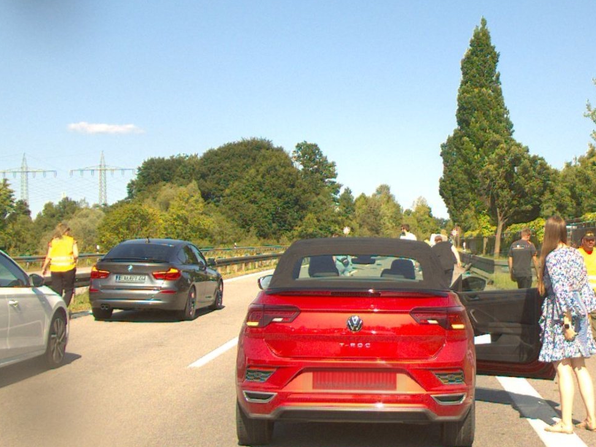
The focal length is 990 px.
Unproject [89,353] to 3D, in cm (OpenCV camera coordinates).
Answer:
(-275, 165, 1347)

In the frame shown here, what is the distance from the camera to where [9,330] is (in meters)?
10.4

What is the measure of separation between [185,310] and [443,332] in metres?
12.1

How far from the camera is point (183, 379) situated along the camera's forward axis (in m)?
11.0

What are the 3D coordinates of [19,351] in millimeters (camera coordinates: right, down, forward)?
(-2903, 1279, 10724)

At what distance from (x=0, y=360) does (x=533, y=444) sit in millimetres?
5496

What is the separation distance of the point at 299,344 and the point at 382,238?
60.6 inches

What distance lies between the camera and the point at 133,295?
18.0 meters

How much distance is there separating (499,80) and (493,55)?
1.65 m

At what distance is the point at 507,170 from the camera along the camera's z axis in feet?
178

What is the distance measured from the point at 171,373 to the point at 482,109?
2115 inches

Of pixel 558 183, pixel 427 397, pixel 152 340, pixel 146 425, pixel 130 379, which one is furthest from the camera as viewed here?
pixel 558 183

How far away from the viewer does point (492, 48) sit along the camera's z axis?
6444 centimetres

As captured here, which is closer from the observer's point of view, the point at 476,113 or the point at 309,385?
the point at 309,385

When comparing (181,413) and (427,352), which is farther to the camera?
(181,413)

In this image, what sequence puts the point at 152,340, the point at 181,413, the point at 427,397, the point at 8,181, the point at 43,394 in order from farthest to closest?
1. the point at 8,181
2. the point at 152,340
3. the point at 43,394
4. the point at 181,413
5. the point at 427,397

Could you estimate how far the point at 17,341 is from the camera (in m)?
10.7

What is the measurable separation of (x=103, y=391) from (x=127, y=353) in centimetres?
349

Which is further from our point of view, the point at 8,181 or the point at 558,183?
the point at 8,181

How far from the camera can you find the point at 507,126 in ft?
211

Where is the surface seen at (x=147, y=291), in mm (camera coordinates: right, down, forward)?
(-2672, 1159, 18076)

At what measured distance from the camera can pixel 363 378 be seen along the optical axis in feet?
22.7

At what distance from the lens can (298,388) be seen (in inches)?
268
